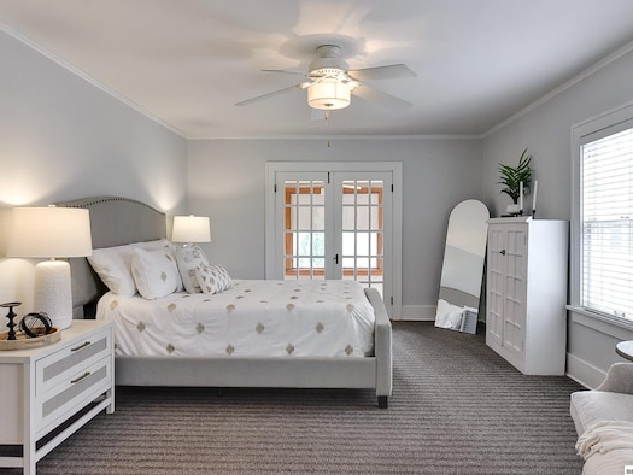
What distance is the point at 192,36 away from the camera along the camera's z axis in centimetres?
252

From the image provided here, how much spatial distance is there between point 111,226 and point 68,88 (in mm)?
1082

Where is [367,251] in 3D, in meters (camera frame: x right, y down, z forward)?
(0.68, 0.18, 5.48)

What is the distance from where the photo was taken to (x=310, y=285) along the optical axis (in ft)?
12.3

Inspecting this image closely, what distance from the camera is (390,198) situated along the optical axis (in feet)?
17.8

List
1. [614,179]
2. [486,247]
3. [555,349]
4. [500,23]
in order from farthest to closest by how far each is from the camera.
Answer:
[486,247] → [555,349] → [614,179] → [500,23]

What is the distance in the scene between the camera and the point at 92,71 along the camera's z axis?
3.12 metres

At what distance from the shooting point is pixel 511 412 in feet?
8.96

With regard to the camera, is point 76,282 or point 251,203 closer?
point 76,282

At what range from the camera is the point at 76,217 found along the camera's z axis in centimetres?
244

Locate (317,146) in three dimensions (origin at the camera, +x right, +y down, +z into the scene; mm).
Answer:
(20, -1218, 5446)

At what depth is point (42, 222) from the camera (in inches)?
90.9

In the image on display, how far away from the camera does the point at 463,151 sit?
5372 mm

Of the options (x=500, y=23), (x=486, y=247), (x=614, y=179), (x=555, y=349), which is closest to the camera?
(x=500, y=23)

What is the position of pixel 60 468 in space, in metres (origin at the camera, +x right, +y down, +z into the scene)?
(-1.32, 1.20, 2.17)

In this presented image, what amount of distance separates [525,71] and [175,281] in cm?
320

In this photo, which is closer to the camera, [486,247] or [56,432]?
[56,432]

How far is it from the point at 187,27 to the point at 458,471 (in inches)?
113

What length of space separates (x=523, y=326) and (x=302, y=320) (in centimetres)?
193

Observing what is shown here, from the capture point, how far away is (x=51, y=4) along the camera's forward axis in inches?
85.1

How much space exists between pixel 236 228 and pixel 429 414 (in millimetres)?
3562

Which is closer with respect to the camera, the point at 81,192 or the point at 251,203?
the point at 81,192

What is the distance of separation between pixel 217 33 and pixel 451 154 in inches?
149
